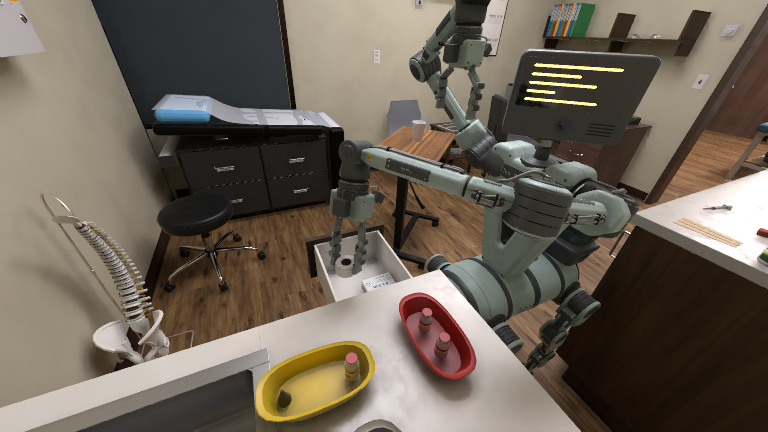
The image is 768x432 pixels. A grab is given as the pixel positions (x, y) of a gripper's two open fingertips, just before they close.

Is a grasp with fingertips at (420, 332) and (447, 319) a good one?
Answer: No

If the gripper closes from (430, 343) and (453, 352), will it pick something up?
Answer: Yes

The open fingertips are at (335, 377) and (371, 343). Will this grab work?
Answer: Yes

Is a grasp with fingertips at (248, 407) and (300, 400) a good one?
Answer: Yes

